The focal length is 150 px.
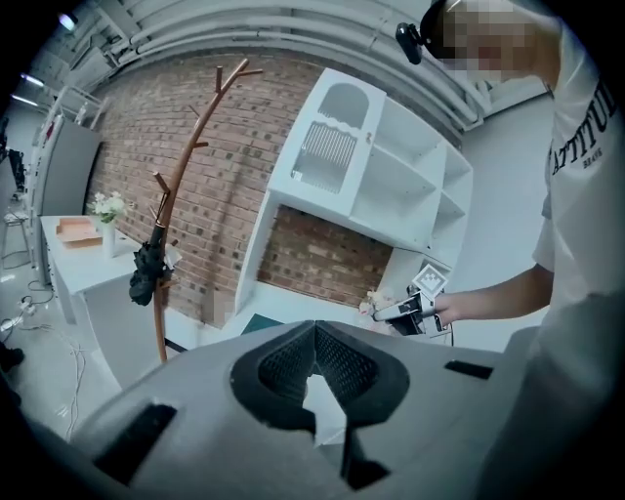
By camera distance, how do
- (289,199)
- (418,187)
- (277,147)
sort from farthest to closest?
(277,147)
(418,187)
(289,199)

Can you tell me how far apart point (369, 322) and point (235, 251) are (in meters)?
0.809

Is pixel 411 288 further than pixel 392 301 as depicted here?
No

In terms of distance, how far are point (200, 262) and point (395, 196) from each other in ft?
3.969

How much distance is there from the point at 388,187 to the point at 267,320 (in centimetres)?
88.8

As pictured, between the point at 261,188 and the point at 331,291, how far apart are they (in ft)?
2.374

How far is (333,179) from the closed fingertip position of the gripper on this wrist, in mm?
481

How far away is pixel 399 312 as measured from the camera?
29.1cm

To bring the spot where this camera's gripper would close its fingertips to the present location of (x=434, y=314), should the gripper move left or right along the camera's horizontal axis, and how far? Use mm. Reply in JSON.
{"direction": "right", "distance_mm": 268}

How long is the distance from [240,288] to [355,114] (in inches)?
32.07

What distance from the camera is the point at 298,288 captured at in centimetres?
85.2

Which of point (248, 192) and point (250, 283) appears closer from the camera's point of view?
point (250, 283)

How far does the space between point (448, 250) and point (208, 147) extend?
1.528 m

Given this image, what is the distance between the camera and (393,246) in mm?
808

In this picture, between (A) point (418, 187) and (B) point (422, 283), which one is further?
(A) point (418, 187)

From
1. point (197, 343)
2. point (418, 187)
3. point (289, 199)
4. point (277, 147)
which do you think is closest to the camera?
point (289, 199)

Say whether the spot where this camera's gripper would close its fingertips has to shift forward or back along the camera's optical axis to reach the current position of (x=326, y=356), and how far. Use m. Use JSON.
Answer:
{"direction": "back", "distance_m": 0.019}

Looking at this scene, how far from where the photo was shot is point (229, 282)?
0.800 meters

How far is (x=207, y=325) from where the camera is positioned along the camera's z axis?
810 mm

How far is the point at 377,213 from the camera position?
0.767 m

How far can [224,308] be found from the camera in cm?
81.5

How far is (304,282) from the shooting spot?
0.851 metres

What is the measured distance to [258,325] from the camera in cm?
44.2

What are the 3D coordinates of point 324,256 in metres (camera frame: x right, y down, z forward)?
(0.070, 0.040, 0.842)

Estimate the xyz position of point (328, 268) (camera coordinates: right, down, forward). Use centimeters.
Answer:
(9.5, 11.0, 85.5)

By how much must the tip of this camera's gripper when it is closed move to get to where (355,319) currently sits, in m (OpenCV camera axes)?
(0.233, 0.338, 0.646)

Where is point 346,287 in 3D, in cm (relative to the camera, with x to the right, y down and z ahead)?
(20.9, 23.8, 88.8)
